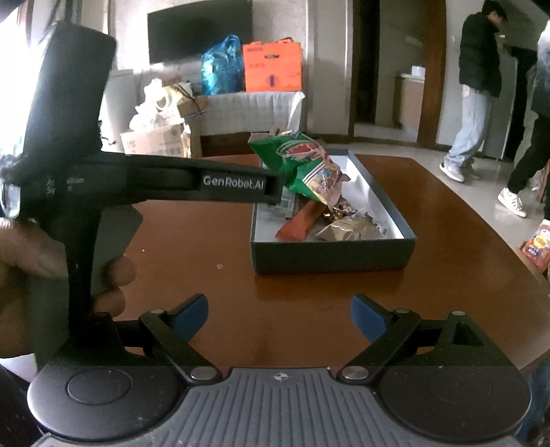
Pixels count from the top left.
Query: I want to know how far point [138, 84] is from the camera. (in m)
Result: Roughly 1.778 m.
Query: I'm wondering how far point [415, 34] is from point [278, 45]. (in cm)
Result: Approximately 255.3 cm.
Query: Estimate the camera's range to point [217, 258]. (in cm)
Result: Roughly 28.4 cm.
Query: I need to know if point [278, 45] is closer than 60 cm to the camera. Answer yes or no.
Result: No
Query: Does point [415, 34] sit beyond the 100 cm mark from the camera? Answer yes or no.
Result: Yes
